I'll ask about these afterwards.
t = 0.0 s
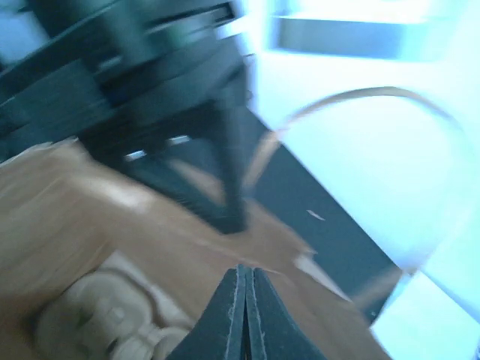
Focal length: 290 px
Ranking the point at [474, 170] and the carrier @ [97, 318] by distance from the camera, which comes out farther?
point at [474, 170]
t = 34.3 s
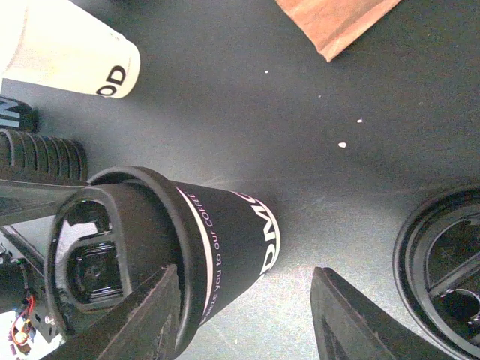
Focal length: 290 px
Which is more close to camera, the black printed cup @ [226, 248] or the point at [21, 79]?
black printed cup @ [226, 248]
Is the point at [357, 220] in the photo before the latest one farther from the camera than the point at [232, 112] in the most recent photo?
yes
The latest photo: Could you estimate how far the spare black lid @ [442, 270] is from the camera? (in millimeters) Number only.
137
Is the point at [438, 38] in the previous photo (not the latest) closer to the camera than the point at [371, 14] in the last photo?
no
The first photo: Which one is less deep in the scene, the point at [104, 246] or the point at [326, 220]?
point at [104, 246]
